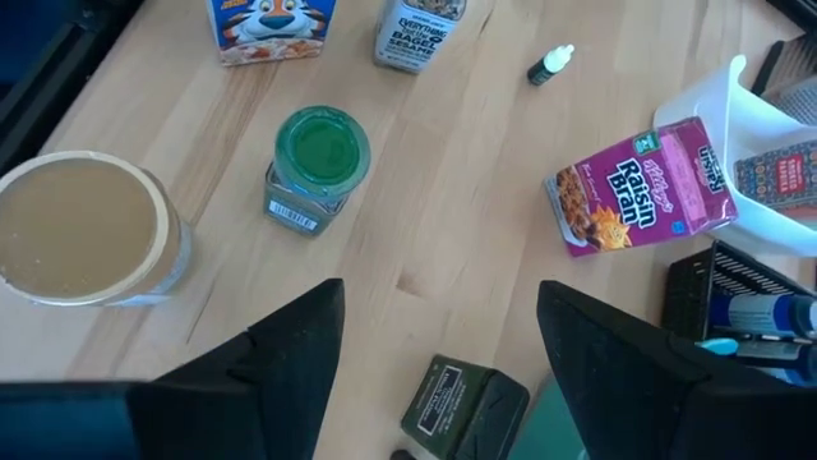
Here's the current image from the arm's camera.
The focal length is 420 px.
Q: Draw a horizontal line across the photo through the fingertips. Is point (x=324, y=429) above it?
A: no
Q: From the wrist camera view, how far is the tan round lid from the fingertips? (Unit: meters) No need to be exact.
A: 0.14 m
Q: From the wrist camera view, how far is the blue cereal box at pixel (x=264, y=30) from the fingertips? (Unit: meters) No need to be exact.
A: 0.23 m
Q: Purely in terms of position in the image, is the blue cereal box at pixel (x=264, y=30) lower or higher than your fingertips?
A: higher
